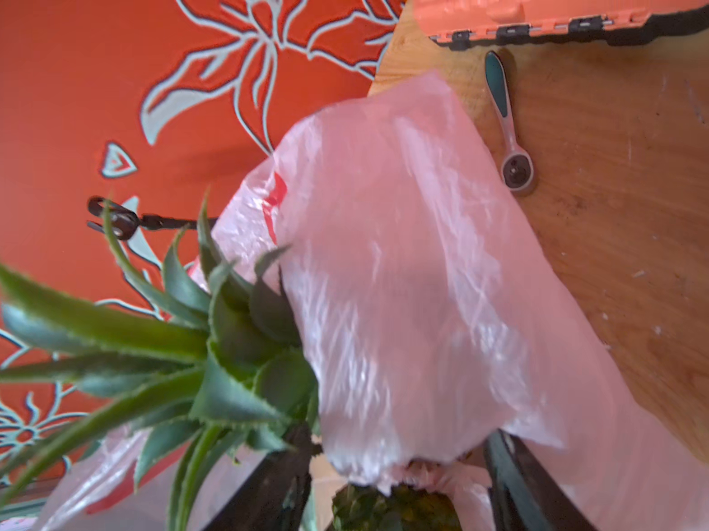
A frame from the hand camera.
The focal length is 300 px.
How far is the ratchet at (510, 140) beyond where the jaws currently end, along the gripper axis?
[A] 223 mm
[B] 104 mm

A

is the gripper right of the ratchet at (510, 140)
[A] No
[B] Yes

A

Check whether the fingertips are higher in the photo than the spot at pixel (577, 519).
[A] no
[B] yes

B

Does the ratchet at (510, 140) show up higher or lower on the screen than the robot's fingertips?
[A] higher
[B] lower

A

